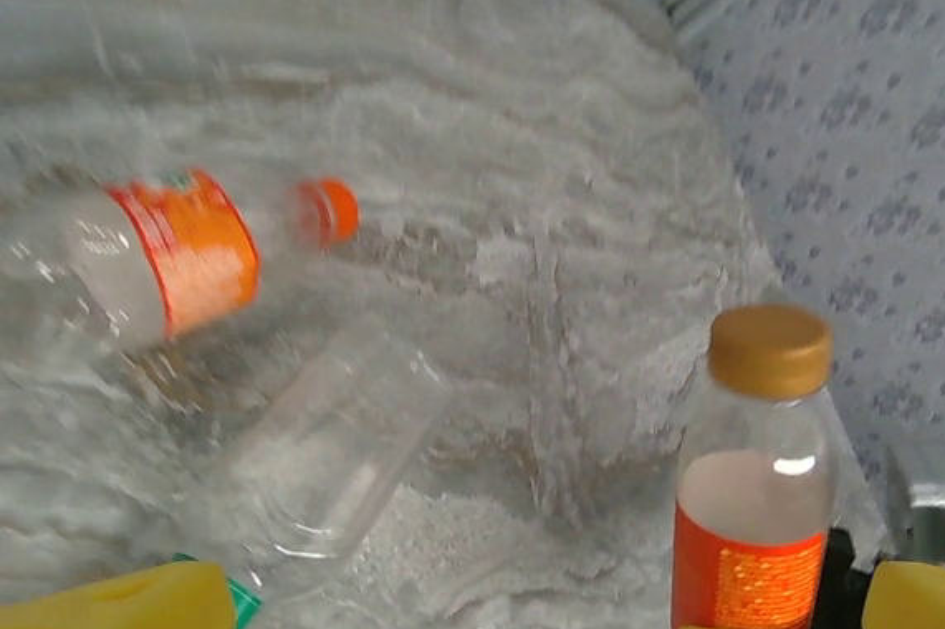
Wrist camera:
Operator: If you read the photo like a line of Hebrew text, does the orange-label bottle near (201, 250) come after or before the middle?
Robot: after
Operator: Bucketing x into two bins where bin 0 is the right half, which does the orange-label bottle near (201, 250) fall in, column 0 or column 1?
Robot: column 1
